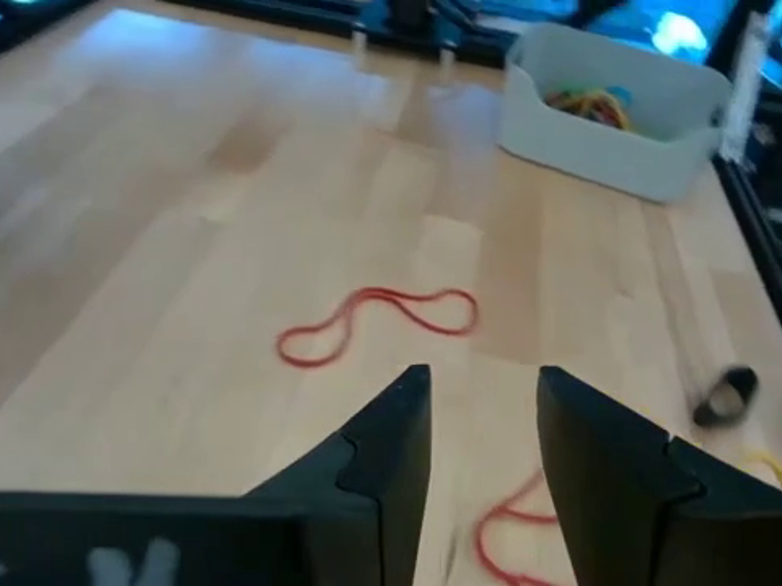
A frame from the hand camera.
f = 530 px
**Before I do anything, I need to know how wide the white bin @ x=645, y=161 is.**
18.1cm.

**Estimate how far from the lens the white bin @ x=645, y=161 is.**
45.6cm.

